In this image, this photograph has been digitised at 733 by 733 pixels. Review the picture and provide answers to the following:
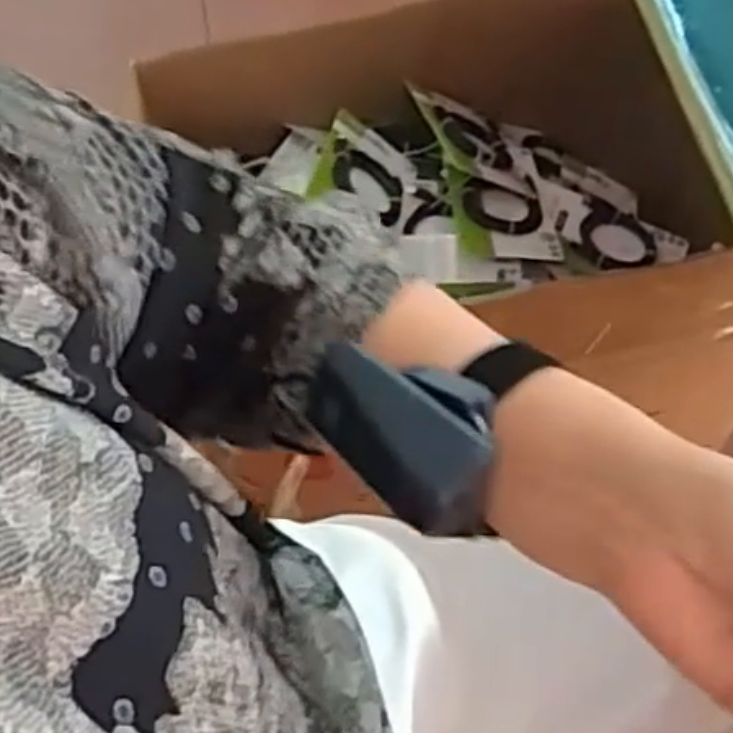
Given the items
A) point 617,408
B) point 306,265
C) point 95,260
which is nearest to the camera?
point 95,260

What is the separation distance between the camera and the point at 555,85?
3.503ft

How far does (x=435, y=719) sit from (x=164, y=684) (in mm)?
367

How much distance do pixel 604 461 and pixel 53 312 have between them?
17.3cm

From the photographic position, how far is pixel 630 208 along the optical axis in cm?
101.7

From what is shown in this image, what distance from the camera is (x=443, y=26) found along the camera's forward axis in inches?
39.67

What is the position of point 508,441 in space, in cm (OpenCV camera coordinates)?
(4.9, 2.6, 32.9)

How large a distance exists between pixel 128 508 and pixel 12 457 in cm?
3.8

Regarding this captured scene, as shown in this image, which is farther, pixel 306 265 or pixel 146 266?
pixel 306 265

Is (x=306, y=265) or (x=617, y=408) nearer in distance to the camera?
(x=617, y=408)

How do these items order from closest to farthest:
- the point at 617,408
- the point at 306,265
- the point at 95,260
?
the point at 95,260
the point at 617,408
the point at 306,265

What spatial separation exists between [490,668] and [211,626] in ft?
1.195

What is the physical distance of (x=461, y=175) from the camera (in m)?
0.957

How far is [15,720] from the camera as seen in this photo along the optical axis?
0.208 metres

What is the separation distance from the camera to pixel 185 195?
368 millimetres

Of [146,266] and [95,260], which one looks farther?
[146,266]

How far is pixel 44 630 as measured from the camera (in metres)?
0.225

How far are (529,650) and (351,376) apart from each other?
33.7cm

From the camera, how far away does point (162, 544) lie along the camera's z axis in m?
0.263

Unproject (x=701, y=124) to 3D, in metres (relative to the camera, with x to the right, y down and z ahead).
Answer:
(0.188, -0.136, 0.527)

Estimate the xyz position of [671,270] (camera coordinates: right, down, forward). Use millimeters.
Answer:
(256, -81, 790)

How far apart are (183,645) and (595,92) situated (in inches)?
36.94

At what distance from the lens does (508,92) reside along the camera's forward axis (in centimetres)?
108.5
